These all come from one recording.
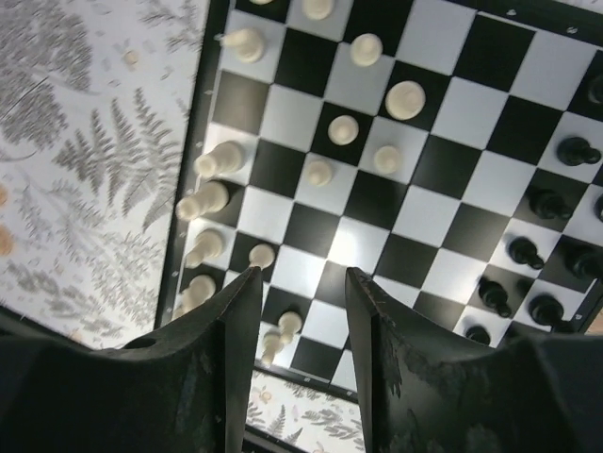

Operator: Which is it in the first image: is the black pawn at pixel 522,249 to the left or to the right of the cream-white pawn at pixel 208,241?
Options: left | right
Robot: right
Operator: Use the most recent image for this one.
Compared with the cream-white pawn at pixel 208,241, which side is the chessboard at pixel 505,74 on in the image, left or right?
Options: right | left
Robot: right
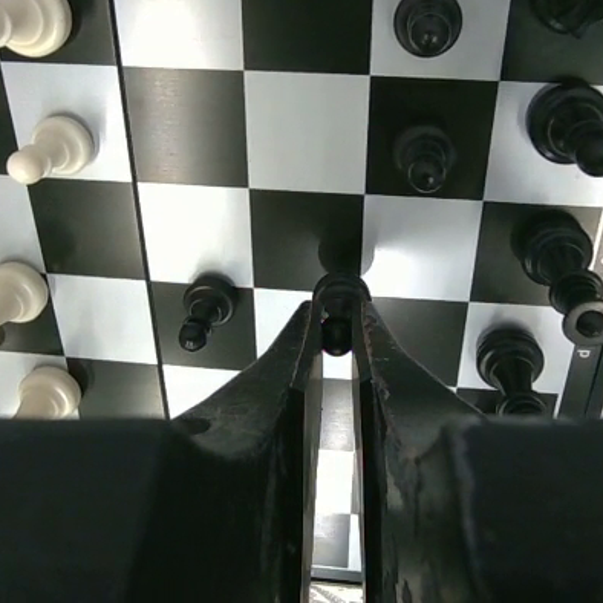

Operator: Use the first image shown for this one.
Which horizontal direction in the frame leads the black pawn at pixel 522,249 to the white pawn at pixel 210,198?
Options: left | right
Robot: left
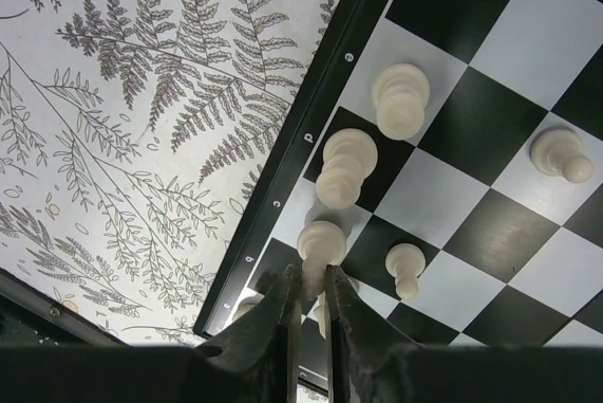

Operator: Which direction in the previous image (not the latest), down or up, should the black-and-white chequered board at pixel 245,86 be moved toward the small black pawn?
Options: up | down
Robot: down
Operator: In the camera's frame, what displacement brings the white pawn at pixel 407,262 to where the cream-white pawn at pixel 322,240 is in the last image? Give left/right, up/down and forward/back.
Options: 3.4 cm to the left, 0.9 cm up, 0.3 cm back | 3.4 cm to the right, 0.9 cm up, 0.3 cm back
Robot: 3.4 cm to the left, 0.9 cm up, 0.3 cm back
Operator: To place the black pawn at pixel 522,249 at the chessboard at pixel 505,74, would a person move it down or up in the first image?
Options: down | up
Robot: up
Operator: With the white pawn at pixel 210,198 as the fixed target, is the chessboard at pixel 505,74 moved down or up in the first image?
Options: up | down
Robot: down
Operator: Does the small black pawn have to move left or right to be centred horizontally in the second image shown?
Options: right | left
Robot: right
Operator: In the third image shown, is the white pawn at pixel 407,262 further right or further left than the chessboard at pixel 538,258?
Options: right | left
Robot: left
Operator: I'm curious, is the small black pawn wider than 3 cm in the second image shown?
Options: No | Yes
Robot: No
